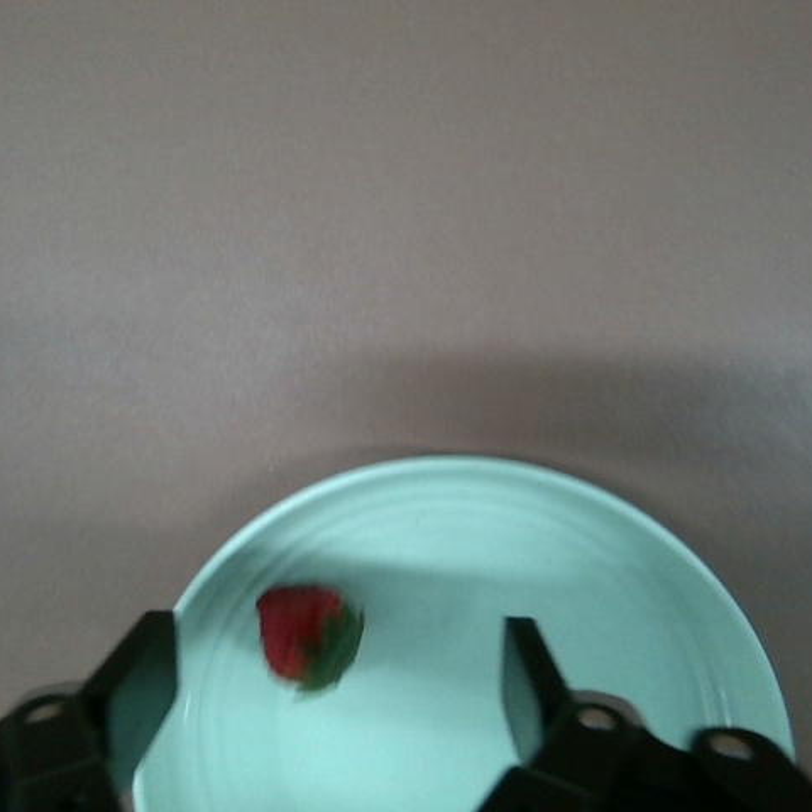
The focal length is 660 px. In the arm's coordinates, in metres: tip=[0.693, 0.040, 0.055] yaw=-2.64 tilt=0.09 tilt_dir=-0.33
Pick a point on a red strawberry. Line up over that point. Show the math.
Red strawberry: pixel (308, 636)
Spot straight below the gripper: (356, 608)
Gap right in the image ~ -0.014 m
Gap up in the image ~ -0.006 m
Image right, in the arm's axes = (cos(yaw), sin(yaw)) = (cos(-2.64), sin(-2.64)) = (-0.877, -0.481)
Image up, in the arm's axes = (-sin(yaw), cos(yaw)) = (0.481, -0.877)
Move = gap right * image right + gap up * image up = -0.014 * (-0.877, -0.481) + (-0.006) * (0.481, -0.877) = (0.009, 0.012) m
New position = tip + move = (0.693, 0.040) + (0.009, 0.012) = (0.702, 0.052) m
Distance to move = sqrt(0.009**2 + 0.012**2) = 0.015 m
Already lined up (within 0.02 m)? 0.015 < 0.02, so yes
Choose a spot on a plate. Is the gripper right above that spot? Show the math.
Plate: pixel (596, 559)
Spot straight below the gripper: (356, 608)
Gap right in the image ~ 0.076 m
Gap up in the image ~ 0.014 m
Image right, in the arm's axes = (cos(yaw), sin(yaw)) = (cos(-2.64), sin(-2.64)) = (-0.877, -0.481)
Image up, in the arm's axes = (-sin(yaw), cos(yaw)) = (0.481, -0.877)
Move = gap right * image right + gap up * image up = 0.076 * (-0.877, -0.481) + 0.014 * (0.481, -0.877) = (-0.060, -0.049) m
New position = tip + move = (0.693, 0.040) + (-0.060, -0.049) = (0.633, -0.009) m
Distance to move = sqrt((-0.060)**2 + (-0.049)**2) = 0.077 m
Lined up (within 0.02 m)? 0.077 >= 0.02, so no
